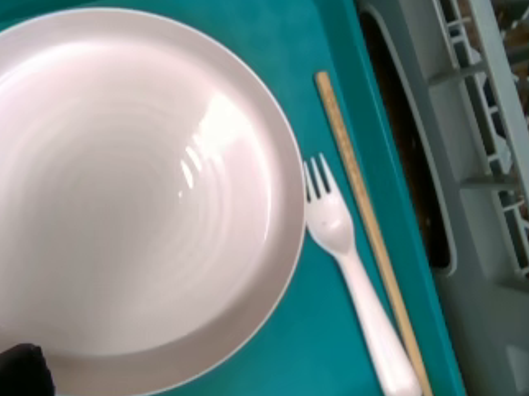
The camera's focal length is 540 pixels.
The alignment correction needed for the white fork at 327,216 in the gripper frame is 13 mm right and 71 mm down.
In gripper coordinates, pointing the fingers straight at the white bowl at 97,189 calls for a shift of 102 mm left and 46 mm down.
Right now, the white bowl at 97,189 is 201 mm from the gripper tips.
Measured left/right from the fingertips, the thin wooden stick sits 13 mm right.
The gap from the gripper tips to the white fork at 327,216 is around 198 mm.
